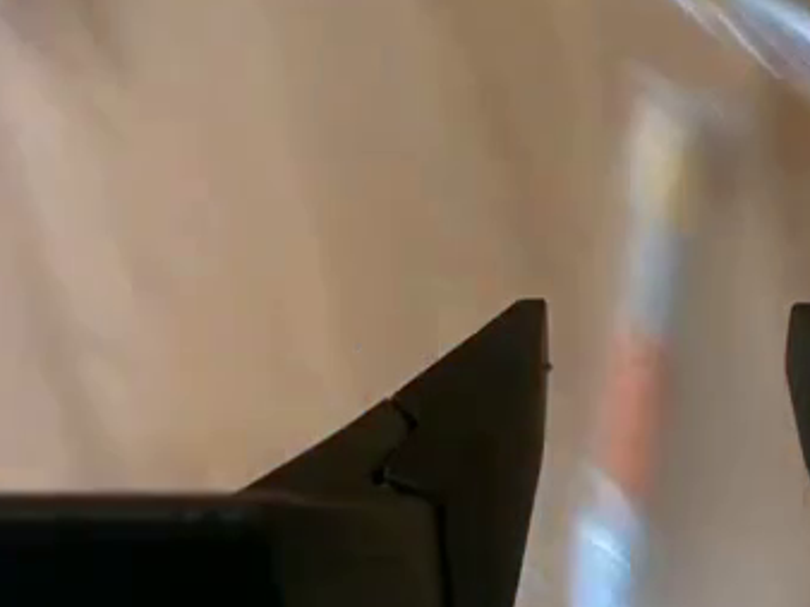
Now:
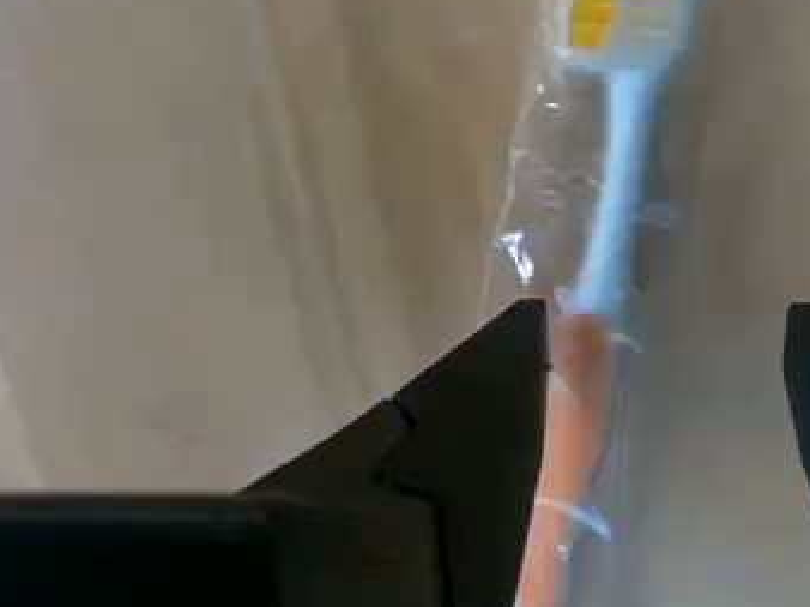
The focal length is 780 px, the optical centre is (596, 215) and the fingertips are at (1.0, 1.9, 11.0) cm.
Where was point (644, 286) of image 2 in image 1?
[686, 296]
